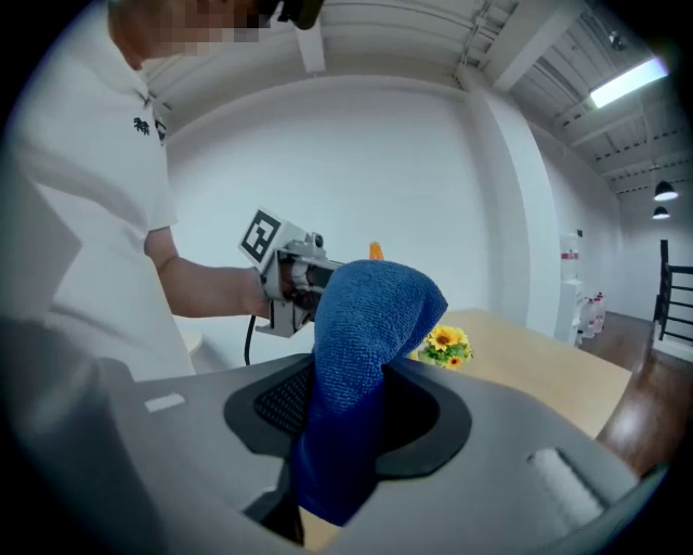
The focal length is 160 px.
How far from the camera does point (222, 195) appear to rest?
3.079ft

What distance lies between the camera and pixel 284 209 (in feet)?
3.174

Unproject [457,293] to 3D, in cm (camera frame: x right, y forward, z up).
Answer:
(75.3, 100.9, -12.4)

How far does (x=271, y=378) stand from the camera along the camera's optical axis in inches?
2.55

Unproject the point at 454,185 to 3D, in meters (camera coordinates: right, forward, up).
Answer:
(0.738, 0.946, 0.626)

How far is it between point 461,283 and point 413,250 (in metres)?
0.433

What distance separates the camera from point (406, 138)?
3.013ft

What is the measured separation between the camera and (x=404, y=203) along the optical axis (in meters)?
0.963

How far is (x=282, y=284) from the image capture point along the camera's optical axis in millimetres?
167

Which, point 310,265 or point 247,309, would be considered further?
point 247,309

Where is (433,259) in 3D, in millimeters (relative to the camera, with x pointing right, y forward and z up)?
(552, 992, 102)

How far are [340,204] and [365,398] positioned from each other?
1026 millimetres

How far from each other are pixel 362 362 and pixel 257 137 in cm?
151.3

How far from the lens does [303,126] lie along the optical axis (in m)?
0.908

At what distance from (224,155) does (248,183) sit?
0.377 meters

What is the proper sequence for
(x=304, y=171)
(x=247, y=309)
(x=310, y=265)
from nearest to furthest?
(x=310, y=265) → (x=247, y=309) → (x=304, y=171)

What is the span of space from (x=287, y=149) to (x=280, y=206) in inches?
16.89

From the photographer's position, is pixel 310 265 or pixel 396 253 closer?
pixel 310 265

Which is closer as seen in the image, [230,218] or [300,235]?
[300,235]

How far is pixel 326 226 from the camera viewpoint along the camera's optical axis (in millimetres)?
978

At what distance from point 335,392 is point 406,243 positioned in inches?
39.93

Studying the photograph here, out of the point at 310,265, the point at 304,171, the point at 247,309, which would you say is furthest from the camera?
the point at 304,171

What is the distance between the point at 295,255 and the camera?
6.56 inches
